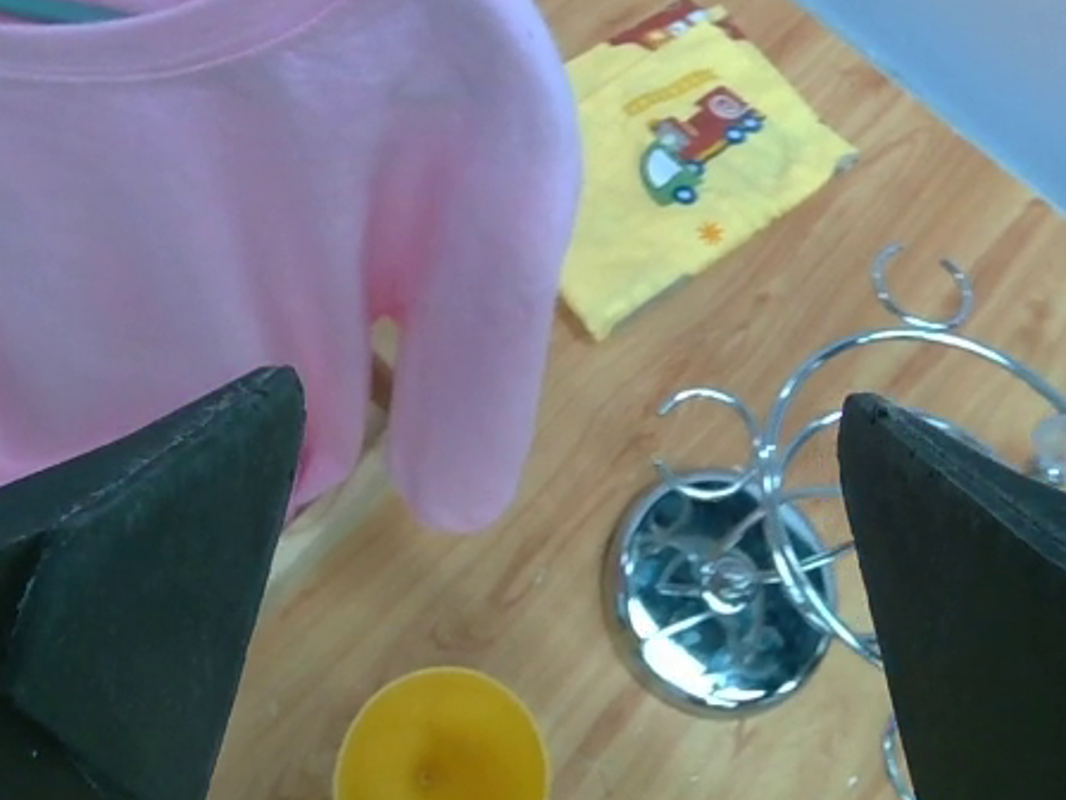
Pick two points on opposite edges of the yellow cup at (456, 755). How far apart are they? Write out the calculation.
Actual span ~ 8.2 cm
Edges: (339, 755), (546, 755)
Span in the image = 546 - 339 = 207 px
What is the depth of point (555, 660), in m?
0.546
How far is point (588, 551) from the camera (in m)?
0.579
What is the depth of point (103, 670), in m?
0.089
